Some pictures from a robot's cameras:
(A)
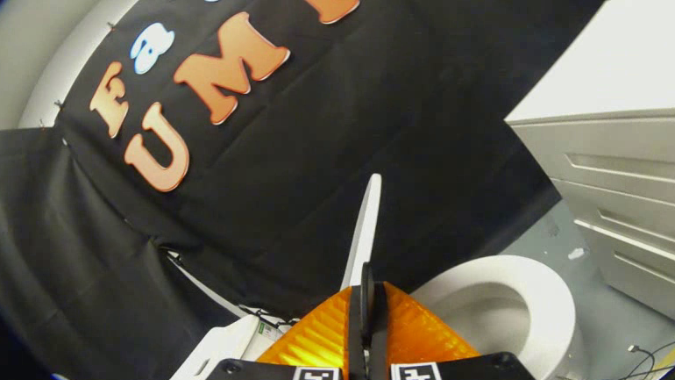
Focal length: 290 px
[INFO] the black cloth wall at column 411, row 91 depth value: 83.7 cm
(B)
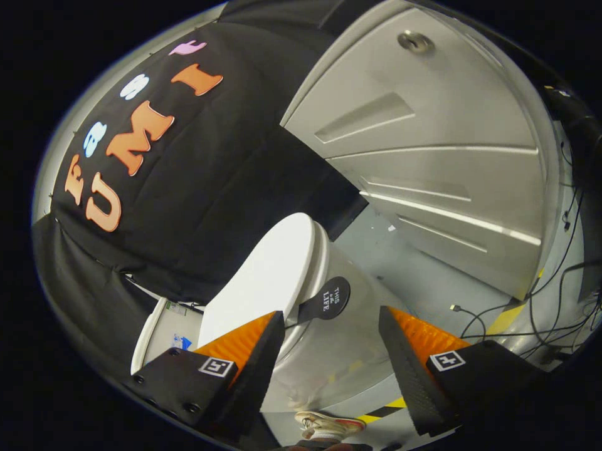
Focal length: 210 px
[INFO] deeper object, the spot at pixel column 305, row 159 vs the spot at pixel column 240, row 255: The spot at pixel column 240, row 255
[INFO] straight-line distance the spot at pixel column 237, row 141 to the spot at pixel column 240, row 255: 69.9 cm
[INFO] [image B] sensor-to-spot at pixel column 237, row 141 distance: 82.9 cm
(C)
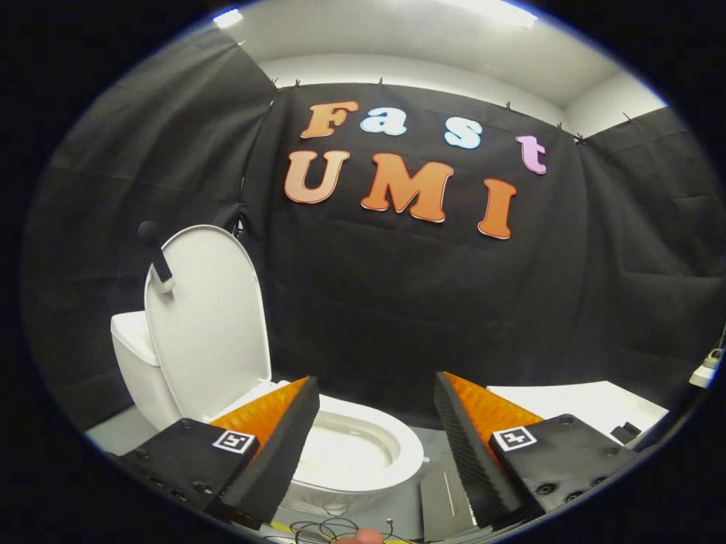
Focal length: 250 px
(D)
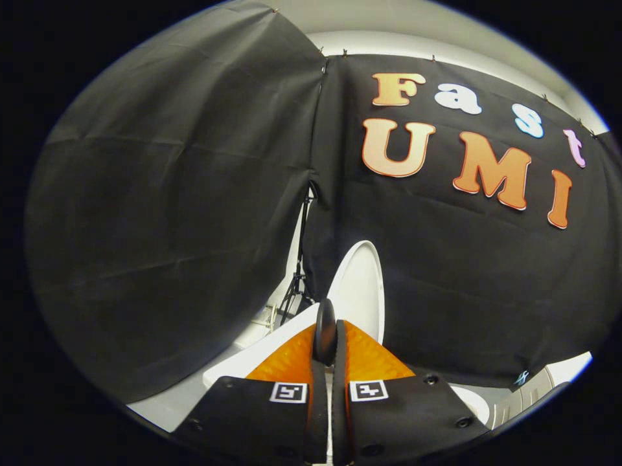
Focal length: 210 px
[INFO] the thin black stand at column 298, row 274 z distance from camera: 116.2 cm
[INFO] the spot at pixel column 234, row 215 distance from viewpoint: 74.7 cm
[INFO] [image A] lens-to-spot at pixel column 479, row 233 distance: 96.3 cm
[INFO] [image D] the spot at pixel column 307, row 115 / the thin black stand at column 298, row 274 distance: 100.1 cm
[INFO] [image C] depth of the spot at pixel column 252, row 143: 118.4 cm
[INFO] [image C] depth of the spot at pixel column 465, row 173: 96.5 cm
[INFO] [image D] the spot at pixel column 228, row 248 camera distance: 74.0 cm
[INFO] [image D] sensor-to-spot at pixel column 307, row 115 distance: 96.5 cm
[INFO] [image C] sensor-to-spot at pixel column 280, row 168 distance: 115.3 cm
